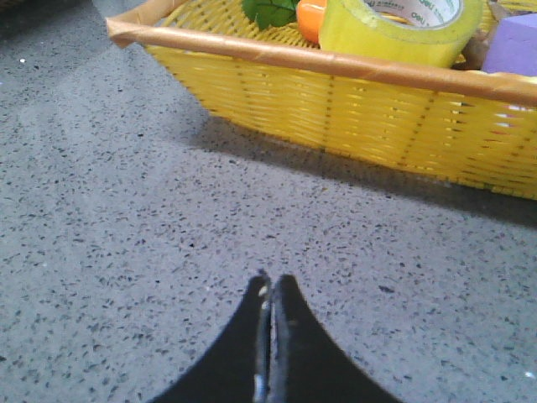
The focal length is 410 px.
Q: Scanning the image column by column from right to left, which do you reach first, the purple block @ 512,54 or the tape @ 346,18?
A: the purple block
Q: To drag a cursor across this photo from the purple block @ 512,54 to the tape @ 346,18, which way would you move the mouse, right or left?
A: left
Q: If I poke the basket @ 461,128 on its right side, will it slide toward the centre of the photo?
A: yes
